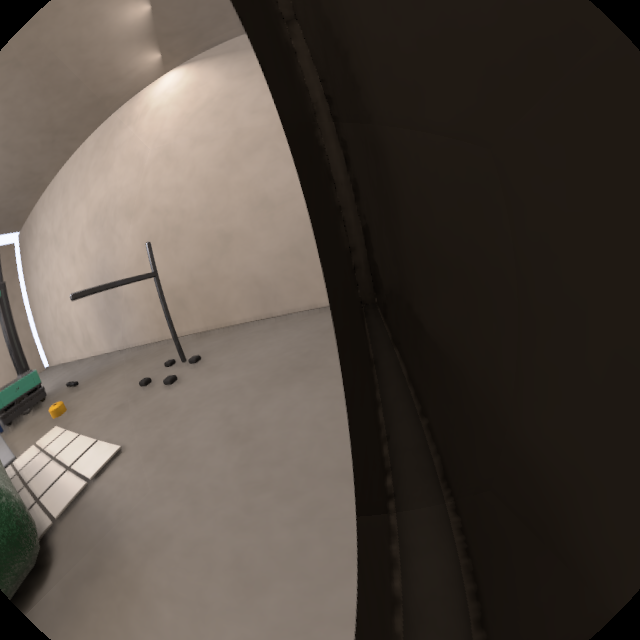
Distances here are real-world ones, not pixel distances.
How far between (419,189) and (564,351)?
0.241 metres

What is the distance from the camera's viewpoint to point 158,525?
0.303m

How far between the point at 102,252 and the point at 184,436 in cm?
243.1

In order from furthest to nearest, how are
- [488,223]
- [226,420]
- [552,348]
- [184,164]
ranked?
[184,164]
[226,420]
[488,223]
[552,348]

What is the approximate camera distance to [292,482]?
41.0 cm

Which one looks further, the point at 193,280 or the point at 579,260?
the point at 193,280

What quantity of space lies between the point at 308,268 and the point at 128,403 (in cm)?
134.5

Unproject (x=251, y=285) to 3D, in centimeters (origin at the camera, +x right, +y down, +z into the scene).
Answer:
(-49.4, -24.9, 176.1)

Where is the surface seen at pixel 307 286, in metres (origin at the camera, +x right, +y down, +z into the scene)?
(-0.086, -0.230, 1.718)

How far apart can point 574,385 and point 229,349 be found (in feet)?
4.572

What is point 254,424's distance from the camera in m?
0.621

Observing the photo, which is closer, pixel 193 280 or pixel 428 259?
pixel 428 259

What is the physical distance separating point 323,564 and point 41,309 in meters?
4.984

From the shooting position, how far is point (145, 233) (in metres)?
1.728

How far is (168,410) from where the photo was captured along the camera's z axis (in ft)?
2.507

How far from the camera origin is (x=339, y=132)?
109.2 cm

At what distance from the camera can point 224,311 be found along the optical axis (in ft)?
6.058

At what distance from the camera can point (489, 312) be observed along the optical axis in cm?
16.1

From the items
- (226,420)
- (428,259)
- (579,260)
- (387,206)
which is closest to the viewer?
(579,260)

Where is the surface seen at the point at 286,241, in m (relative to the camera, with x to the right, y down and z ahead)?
(-0.227, -0.532, 1.641)

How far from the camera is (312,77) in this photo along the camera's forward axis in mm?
1133

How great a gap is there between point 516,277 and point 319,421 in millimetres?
554

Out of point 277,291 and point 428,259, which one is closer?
point 428,259
